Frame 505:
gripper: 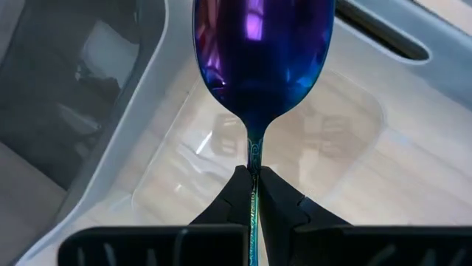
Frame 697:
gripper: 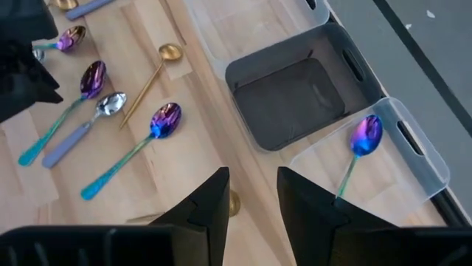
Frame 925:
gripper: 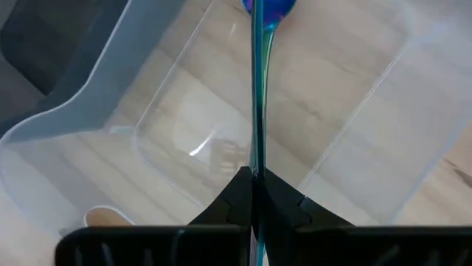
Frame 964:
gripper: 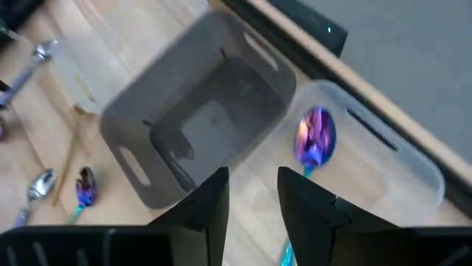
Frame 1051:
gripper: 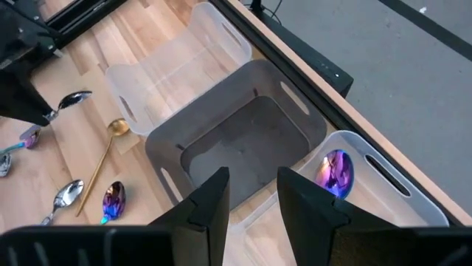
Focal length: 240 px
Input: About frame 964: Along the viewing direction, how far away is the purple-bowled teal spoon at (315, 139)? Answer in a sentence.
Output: The distance from the camera to the purple-bowled teal spoon at (315, 139) is 0.251m.
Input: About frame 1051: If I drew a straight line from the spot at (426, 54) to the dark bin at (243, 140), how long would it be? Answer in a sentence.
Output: The real-world distance between the spot at (426, 54) and the dark bin at (243, 140) is approximately 1.327m.
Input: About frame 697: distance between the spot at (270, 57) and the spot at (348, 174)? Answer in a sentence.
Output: The vector from the spot at (270, 57) to the spot at (348, 174) has a length of 0.227m.
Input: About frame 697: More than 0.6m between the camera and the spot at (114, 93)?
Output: no
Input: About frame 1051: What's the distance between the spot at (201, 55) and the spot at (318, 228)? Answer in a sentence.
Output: The estimated distance from the spot at (318, 228) to the spot at (201, 55) is 0.407m.
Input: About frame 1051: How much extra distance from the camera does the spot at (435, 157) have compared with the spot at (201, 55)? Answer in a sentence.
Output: Relative to the camera, the spot at (435, 157) is deeper than the spot at (201, 55) by 0.609m.
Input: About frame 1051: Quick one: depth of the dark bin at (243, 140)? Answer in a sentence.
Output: In camera coordinates, the dark bin at (243, 140) has a depth of 0.364m.
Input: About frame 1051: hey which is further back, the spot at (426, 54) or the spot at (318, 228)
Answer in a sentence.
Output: Of the spot at (426, 54) and the spot at (318, 228), the more remote from the camera is the spot at (426, 54).
